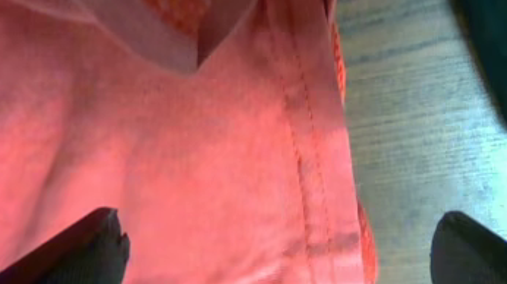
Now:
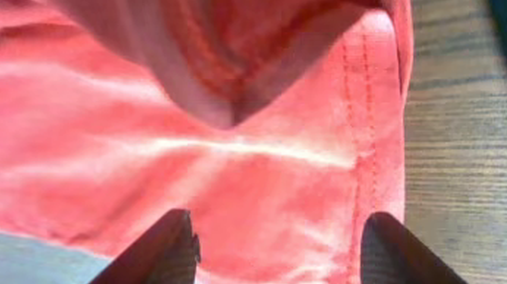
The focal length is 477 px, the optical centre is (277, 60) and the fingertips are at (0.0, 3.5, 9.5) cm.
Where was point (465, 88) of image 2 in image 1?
[420, 54]
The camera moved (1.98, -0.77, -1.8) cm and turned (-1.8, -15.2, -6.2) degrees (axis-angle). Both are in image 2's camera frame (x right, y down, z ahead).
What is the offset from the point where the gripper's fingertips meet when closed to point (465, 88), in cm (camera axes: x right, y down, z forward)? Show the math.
In image 1: (420, 54)
Lens distortion: small
With the camera's turn undone = (420, 54) rotated by (1.8, 15.2, 6.2) degrees = (574, 62)
Disparity in x = 574 - 465 = 109 px
Pixels from centre = 574 - 277 = 297 px
Depth = (focal length * move right - pixels from centre * move ahead) / disparity = (477 * 1.98 - 297 * (-1.8)) / 109 = (944.46 - (-534.6)) / 109 = 1479.06 / 109 = 13.6 cm
Right of the camera = (x - centre x) * depth / focal length = (465 - 277) * 13.6 / 477 = 5.4 cm
Down from the camera = (y - centre y) * depth / focal length = (88 - 60) * 13.6 / 477 = 0.8 cm
From the fingertips = (right, down, depth) - fingertips = (5.4, 0.8, 13.6) - (0.0, 3.5, 9.5) = (5.4, -2.7, 4.1) cm
Is that point where the fingertips would close? no
